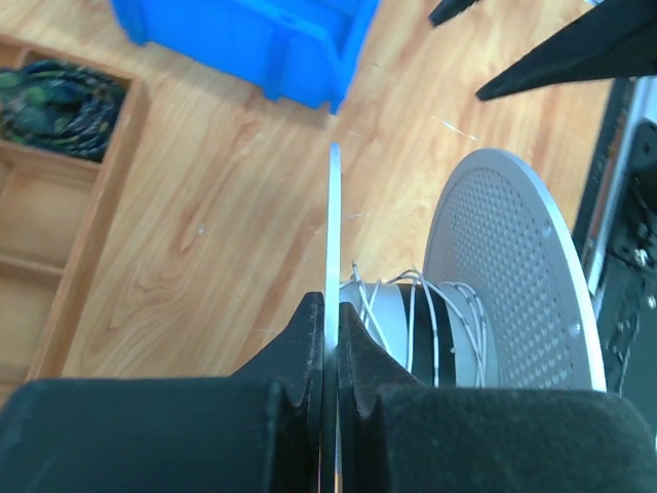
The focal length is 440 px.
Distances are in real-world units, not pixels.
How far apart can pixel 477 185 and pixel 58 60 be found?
35.5cm

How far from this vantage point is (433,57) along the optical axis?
20.13 inches

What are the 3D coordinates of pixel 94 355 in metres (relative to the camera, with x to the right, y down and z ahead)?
(-0.187, 0.088, 0.354)

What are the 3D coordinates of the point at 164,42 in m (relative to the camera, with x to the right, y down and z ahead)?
(-0.158, -0.197, 0.428)

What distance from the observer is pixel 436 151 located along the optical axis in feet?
1.573

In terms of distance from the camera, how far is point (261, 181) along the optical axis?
1.390 feet

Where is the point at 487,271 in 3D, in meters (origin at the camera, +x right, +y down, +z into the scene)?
(0.058, 0.009, 0.162)

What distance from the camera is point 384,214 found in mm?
446

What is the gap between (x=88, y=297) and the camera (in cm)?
36.4

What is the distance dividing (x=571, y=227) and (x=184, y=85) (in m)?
0.441

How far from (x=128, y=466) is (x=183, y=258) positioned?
0.377 metres

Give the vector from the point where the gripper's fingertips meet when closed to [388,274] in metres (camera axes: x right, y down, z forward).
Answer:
(0.057, 0.007, 0.282)

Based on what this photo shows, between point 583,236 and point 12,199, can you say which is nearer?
point 12,199

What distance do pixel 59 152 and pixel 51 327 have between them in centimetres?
13.4

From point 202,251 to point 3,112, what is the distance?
180 millimetres

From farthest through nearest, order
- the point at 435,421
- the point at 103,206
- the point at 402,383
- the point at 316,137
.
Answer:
1. the point at 316,137
2. the point at 103,206
3. the point at 402,383
4. the point at 435,421

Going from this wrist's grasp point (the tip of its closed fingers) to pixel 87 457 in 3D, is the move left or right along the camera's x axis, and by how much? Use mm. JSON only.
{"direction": "left", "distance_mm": 18}

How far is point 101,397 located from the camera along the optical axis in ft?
0.109

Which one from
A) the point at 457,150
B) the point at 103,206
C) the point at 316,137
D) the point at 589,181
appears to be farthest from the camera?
the point at 589,181

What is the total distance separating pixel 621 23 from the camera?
0.544 feet

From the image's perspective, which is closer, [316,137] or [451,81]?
[316,137]

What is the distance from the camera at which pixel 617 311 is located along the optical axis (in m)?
0.479

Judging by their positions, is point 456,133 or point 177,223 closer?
point 177,223

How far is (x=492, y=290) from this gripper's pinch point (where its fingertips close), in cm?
5.8

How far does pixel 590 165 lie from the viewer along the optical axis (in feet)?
1.726

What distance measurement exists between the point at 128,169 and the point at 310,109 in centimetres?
18.5

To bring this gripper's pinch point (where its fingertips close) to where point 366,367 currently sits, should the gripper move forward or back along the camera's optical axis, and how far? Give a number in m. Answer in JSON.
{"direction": "back", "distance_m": 0.063}
